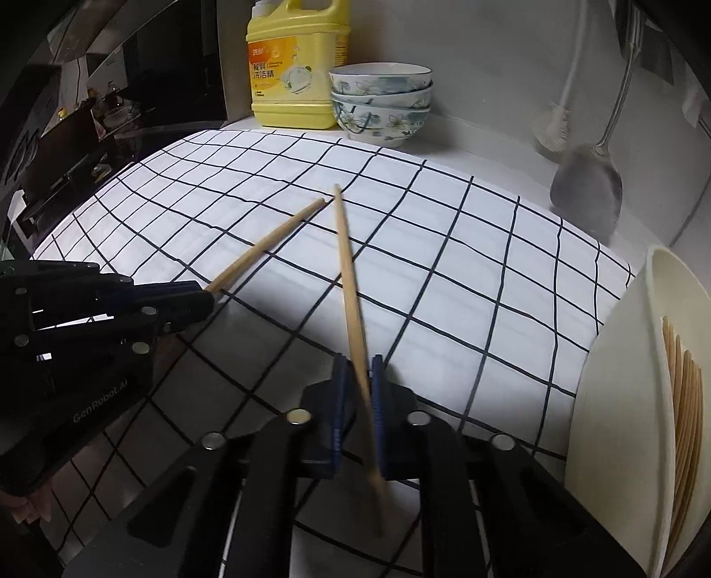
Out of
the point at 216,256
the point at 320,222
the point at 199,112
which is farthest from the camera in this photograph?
the point at 199,112

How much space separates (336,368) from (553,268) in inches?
7.44

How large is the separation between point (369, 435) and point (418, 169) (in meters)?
0.22

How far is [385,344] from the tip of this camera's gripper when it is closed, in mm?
22

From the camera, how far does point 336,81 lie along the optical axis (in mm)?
217

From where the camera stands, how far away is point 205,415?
109mm

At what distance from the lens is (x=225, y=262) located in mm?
164

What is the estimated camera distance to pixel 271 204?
0.20 meters

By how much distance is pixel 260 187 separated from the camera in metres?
0.22

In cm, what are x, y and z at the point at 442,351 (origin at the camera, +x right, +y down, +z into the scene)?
(4.5, 2.5, 13.6)

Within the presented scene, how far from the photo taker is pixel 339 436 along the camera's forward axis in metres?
0.07

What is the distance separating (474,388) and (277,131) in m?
0.33

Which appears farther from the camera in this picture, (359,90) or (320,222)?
(359,90)

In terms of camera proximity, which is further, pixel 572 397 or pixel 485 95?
pixel 485 95

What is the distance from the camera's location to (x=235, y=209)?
0.20 metres

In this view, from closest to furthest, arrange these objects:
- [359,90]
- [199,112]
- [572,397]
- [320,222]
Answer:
[572,397]
[320,222]
[359,90]
[199,112]

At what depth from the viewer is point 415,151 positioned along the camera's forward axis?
289mm

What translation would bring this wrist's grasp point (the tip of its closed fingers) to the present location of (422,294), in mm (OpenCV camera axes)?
(37, -41, 28)

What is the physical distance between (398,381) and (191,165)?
1.064 feet

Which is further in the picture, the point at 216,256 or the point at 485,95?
the point at 485,95

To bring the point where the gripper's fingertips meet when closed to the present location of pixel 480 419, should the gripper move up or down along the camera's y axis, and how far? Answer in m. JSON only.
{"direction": "down", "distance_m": 0.020}

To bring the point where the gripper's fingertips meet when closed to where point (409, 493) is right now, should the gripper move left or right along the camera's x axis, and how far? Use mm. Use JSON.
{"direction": "right", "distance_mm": 22}

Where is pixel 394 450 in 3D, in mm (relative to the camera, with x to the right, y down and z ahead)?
(11, 42, 70)

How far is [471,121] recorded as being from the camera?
0.922 feet

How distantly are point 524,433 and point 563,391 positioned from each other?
0.134 ft

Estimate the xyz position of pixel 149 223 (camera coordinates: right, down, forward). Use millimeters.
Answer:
(-191, -73, 191)

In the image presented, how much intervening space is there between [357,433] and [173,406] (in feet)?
0.31
